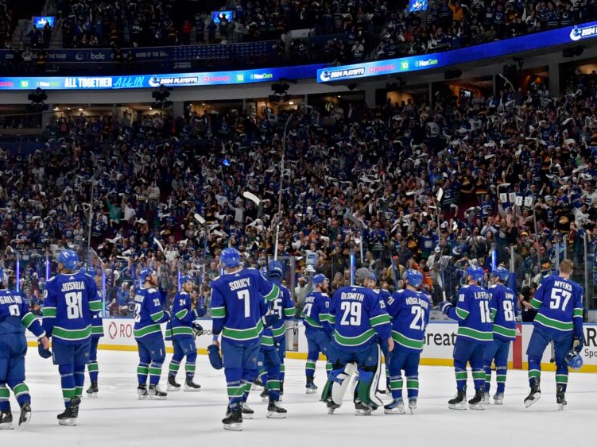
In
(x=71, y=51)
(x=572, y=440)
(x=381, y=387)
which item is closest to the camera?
(x=572, y=440)

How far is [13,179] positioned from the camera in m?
39.3

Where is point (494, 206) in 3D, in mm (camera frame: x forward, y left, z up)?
(26575, -5016, 427)

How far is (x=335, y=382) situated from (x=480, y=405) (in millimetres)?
2082

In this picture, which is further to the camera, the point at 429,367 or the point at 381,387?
the point at 429,367

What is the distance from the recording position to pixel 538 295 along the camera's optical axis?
527 inches

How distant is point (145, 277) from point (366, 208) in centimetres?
1529

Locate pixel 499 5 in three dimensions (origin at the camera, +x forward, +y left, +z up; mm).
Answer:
(34158, -6602, 7183)

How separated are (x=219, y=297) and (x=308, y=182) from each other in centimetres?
2296

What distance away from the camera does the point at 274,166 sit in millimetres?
34964

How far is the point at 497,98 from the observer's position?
33777mm

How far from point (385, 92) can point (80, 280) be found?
31.4 m

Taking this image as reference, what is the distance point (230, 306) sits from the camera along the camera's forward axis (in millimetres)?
10879

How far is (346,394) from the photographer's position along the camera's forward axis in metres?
14.8

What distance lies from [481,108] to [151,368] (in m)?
21.2

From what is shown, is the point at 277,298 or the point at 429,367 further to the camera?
the point at 429,367

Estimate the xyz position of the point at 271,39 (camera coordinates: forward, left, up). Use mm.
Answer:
(42801, 1123, 7659)

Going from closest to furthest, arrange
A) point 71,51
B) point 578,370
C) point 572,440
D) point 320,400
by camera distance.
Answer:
point 572,440 → point 320,400 → point 578,370 → point 71,51

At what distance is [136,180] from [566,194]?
17809 mm

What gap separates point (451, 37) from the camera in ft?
116

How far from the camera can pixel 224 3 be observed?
1871 inches

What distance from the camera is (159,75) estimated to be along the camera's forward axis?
1720 inches

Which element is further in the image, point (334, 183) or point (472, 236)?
point (334, 183)
